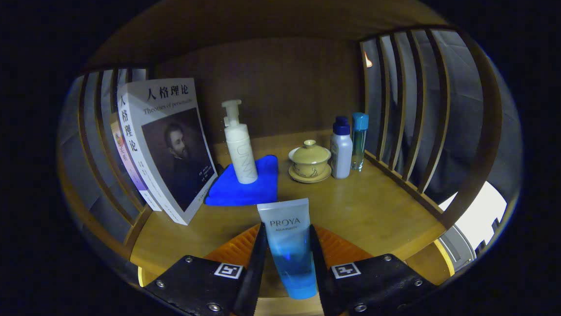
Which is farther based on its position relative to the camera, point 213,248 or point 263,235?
point 213,248

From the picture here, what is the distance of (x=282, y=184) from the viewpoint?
31.3cm

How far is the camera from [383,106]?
0.269 m

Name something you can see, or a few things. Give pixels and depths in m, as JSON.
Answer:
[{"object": "blue cloth", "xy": [250, 188], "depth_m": 0.277}, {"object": "wooden countertop", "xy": [370, 211], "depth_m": 0.213}]

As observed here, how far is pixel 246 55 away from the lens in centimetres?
27.7

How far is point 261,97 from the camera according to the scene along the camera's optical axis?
331mm

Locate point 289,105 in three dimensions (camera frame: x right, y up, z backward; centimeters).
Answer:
(1.9, 13.7, -34.8)

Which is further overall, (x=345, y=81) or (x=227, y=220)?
(x=345, y=81)

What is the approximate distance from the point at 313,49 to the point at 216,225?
0.453 m

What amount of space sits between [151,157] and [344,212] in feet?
0.976

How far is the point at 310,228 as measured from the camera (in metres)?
0.128

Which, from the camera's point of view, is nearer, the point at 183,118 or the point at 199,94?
the point at 183,118

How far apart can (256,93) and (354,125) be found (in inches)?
8.81

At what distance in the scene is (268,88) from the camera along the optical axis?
322 mm

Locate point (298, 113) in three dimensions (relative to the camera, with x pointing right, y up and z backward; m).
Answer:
(0.041, 0.120, -0.358)

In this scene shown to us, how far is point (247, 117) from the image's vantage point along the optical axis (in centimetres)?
34.8

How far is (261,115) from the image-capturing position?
35.1cm

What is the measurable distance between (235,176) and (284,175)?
104 mm
